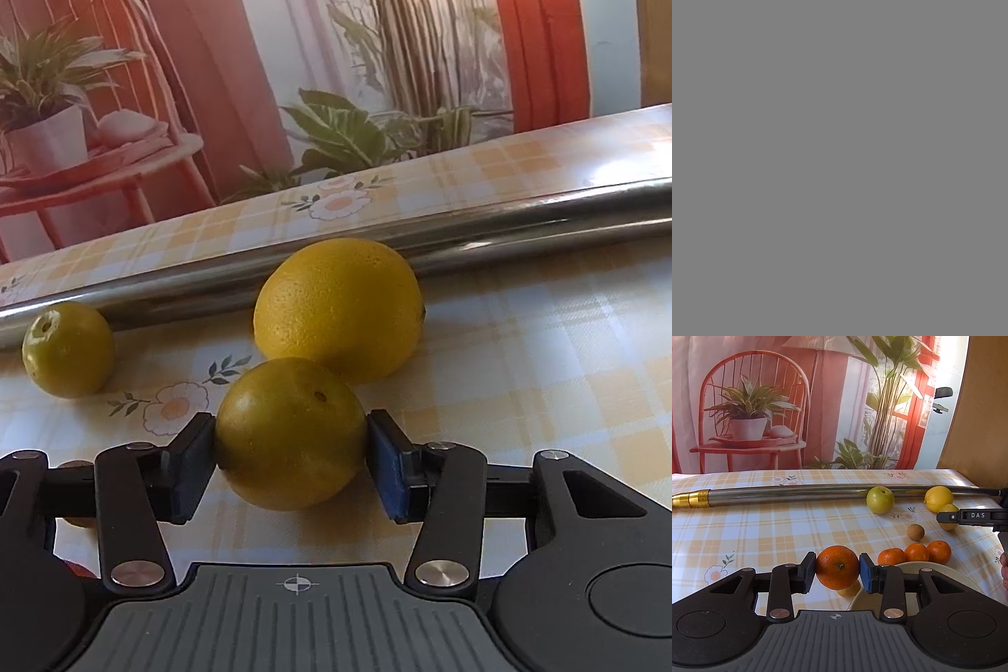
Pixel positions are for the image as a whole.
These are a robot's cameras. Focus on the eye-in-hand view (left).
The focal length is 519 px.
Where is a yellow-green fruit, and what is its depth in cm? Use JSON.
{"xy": [290, 433], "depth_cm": 11.9}
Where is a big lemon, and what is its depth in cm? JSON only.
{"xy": [339, 308], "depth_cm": 16.6}
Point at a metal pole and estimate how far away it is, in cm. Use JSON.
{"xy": [523, 225], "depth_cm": 20.8}
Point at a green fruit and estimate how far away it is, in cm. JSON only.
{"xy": [67, 349], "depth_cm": 21.8}
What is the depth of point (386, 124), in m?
0.591
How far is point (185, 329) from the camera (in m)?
0.255
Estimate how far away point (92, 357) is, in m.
0.224
